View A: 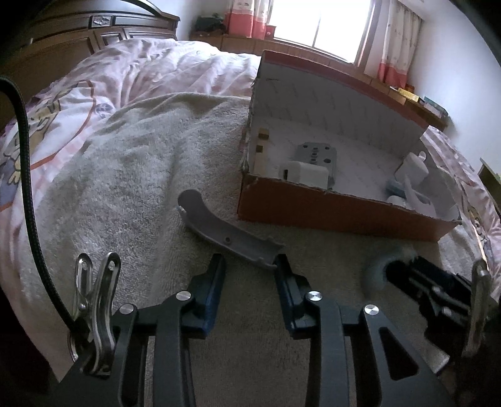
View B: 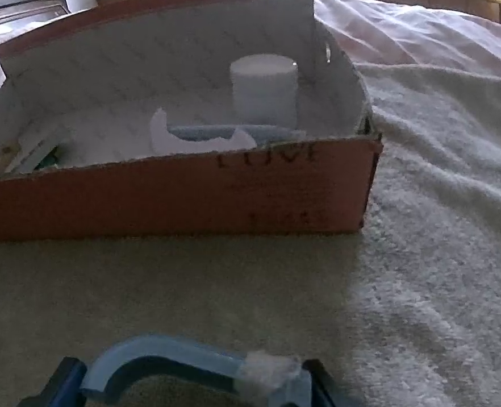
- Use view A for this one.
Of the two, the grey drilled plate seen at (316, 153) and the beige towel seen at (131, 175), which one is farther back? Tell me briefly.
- the grey drilled plate
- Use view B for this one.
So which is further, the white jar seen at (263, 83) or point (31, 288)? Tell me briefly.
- Probably the white jar seen at (263, 83).
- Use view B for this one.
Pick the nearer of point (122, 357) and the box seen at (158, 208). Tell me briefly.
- Looks like point (122, 357).
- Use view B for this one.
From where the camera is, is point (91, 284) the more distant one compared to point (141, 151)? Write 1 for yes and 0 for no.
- 0
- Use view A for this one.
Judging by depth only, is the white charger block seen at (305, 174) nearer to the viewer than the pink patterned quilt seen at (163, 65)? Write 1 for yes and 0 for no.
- 1
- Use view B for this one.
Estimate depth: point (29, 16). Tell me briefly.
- About 50 inches.
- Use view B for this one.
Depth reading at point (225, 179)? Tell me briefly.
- About 6 inches from the camera.
